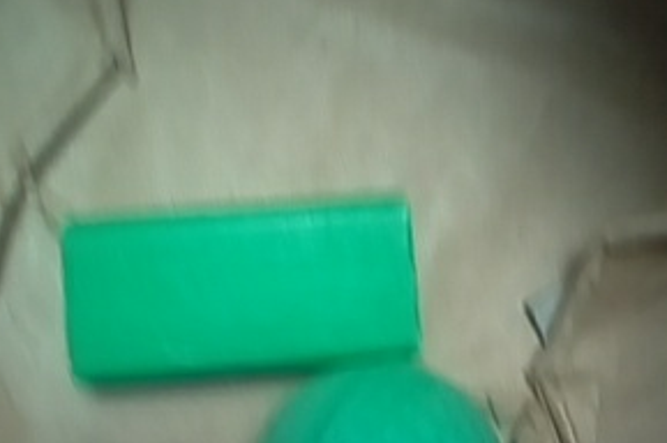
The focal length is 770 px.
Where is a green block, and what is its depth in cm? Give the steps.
Position in the image: (241, 287)
Edges: (65, 307), (415, 278)
Size in the image = √((415 - 65)² + (307 - 278)²) = 351 px
Real size ≈ 6.1 cm
Depth = focal length · real size / size in the image = 770 · 6.1 / 351 = 13.4 cm
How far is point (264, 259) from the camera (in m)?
0.132
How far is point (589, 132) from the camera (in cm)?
14.8
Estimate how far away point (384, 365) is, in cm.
13.1
